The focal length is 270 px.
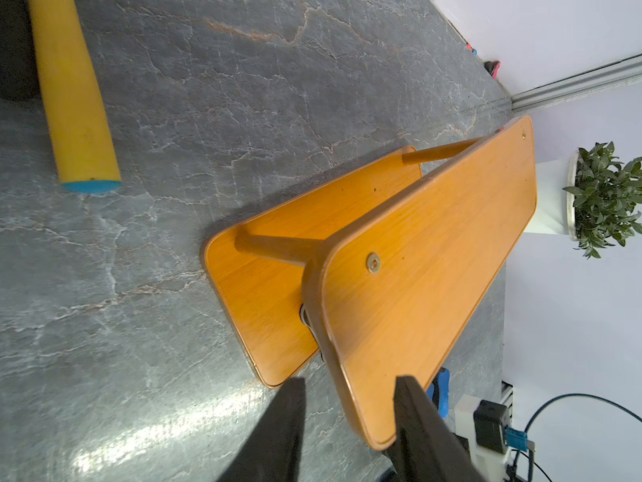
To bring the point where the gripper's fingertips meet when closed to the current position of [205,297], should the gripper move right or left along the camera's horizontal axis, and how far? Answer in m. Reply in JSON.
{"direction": "left", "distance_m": 0.093}

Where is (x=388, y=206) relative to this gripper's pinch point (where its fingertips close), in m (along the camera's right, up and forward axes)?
(0.020, 0.063, 0.016)

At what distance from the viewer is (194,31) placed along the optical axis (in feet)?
0.658

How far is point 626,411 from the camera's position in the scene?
0.520 m

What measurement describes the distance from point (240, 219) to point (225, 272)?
4.3 centimetres

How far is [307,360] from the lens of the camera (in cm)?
25.6

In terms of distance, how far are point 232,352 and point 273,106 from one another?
0.195m

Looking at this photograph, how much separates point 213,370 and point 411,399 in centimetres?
18.0

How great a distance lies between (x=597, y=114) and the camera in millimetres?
555

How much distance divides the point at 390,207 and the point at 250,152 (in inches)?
6.12

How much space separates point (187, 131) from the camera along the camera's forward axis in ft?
0.656

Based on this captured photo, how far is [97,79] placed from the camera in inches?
6.72

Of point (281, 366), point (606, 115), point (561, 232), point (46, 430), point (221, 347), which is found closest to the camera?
point (46, 430)

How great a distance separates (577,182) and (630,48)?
30.2cm

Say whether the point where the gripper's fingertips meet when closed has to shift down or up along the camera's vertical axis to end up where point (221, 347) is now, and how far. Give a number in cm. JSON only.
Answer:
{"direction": "down", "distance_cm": 2.8}

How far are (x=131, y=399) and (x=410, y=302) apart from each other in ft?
0.612

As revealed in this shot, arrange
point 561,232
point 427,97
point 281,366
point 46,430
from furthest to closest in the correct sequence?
point 561,232 > point 427,97 > point 281,366 > point 46,430

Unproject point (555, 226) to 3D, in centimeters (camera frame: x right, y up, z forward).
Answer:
(44.9, 2.6, 47.6)

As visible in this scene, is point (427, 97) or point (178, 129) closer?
point (178, 129)

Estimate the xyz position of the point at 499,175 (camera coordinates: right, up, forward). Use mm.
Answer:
(134, 46, 191)

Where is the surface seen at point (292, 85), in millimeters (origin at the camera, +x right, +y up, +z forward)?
(-24, 133, 249)

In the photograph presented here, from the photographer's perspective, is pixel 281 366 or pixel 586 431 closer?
pixel 281 366

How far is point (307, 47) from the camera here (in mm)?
258

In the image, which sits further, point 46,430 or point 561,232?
point 561,232

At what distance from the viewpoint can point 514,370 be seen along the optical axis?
682 millimetres

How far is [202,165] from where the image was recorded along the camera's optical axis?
0.206m

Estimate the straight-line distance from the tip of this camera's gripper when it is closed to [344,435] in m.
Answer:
0.257
